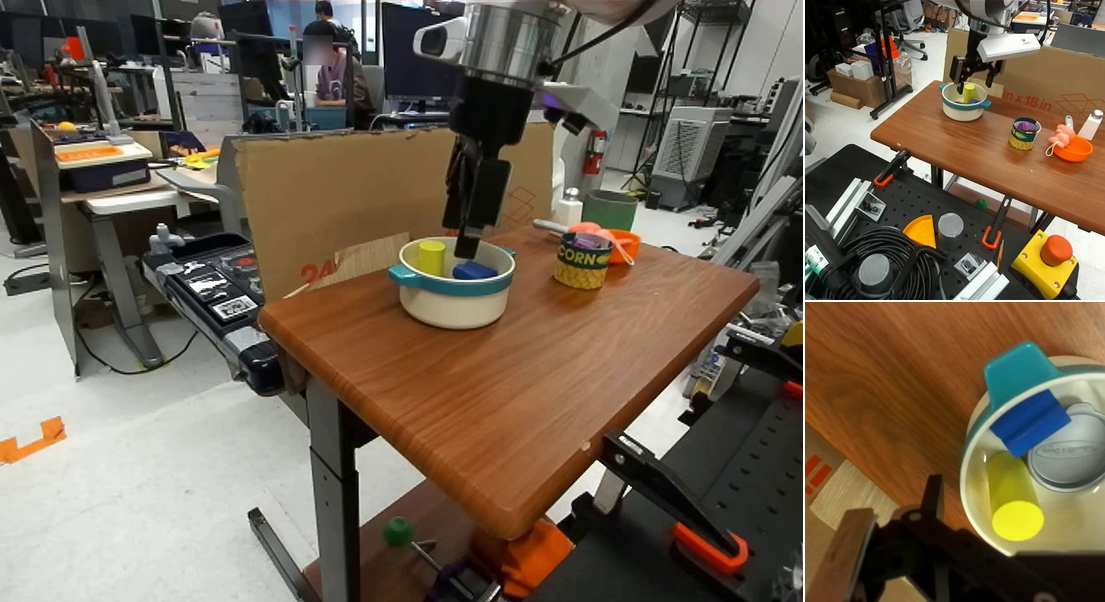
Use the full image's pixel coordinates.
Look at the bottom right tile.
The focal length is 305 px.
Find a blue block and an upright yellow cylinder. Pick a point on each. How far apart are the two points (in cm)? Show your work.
Blue block: pixel (1031, 422), depth ≈ 17.0 cm
Upright yellow cylinder: pixel (1012, 489), depth ≈ 17.9 cm
Difference across the image ≈ 3.9 cm
Depth difference = 17.9 - 17.0 = 0.9 cm
Total distance = √(difference across the image² + depth difference²) = √(3.9² + 0.9²) = 4.0 cm
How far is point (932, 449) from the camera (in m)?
0.228
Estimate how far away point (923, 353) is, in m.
0.196
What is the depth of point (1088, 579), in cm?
8.6
